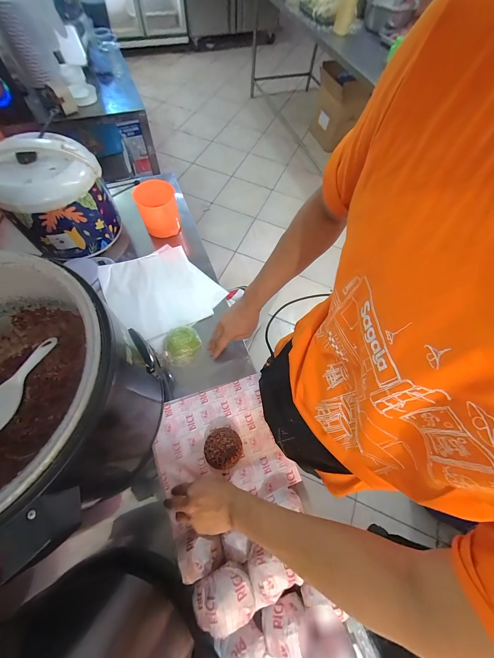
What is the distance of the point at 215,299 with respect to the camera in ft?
2.378

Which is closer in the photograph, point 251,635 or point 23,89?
point 251,635

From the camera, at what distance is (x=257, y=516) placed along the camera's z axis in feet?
1.227

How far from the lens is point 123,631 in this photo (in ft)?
1.196

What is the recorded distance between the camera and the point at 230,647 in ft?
1.270

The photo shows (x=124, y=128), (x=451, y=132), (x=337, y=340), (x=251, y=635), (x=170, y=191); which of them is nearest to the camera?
(x=451, y=132)

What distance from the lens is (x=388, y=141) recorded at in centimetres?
21.4

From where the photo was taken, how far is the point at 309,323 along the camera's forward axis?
0.433 m

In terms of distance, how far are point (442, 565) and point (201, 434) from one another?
42.7 cm

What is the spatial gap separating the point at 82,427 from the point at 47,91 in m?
1.488

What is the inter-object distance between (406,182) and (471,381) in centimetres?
16.5

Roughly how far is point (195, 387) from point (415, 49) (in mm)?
616

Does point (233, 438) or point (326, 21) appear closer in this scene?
point (233, 438)

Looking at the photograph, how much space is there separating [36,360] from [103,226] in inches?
15.98

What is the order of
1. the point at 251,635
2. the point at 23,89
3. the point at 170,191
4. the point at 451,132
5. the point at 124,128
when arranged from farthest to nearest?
the point at 124,128, the point at 23,89, the point at 170,191, the point at 251,635, the point at 451,132

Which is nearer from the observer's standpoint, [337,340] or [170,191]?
[337,340]

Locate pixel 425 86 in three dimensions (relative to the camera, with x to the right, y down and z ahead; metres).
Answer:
(0.129, -0.176, 0.180)

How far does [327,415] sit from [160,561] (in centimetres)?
45.1

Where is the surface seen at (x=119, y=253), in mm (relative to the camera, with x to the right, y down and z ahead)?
(-410, -244, 800)

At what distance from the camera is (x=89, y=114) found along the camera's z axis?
115.6cm

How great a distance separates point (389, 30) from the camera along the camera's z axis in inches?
63.50

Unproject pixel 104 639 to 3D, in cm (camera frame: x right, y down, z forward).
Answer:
(-19.7, 42.8, 34.3)

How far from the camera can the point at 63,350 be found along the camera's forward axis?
1.694 feet
